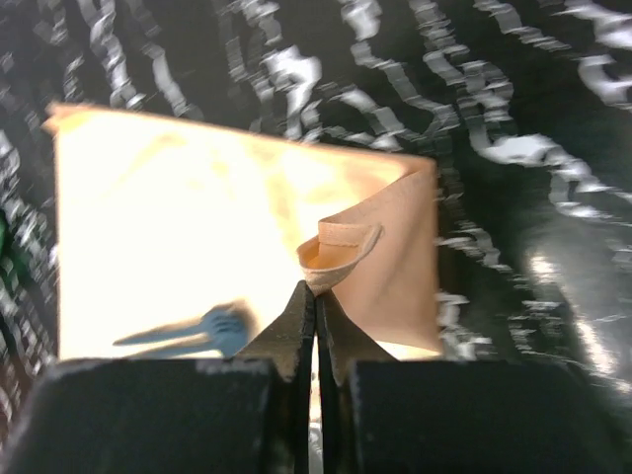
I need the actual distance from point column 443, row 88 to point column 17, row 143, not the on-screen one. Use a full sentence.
The distance separating point column 443, row 88 and point column 17, row 143 is roughly 42.0 centimetres.

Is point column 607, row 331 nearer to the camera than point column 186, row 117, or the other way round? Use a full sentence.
When point column 186, row 117 and point column 607, row 331 are compared by distance to the camera, the closer is point column 607, row 331.

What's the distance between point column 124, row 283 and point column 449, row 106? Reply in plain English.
Straight-line distance, point column 124, row 283 to point column 449, row 106: 30.3 centimetres.

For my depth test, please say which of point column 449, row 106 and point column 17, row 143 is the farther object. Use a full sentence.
Between point column 17, row 143 and point column 449, row 106, the one that lies farther from the camera is point column 17, row 143.

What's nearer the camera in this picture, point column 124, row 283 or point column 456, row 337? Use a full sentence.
Between point column 456, row 337 and point column 124, row 283, the nearer to the camera turns out to be point column 456, row 337.

